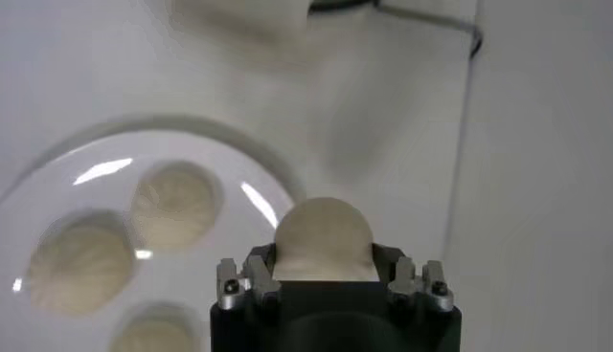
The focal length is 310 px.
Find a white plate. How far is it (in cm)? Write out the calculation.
Location: (88, 180)
Endpoints: (146, 132), (146, 308)
Span in the image = 308 - 132 = 176 px
True span ≈ 19.3 cm
Distance from the camera = focal length · true span / span in the image = 310 · 19.3 / 176 = 34.0 cm
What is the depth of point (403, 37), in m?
0.457
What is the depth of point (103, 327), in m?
0.327
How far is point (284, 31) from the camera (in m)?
0.400
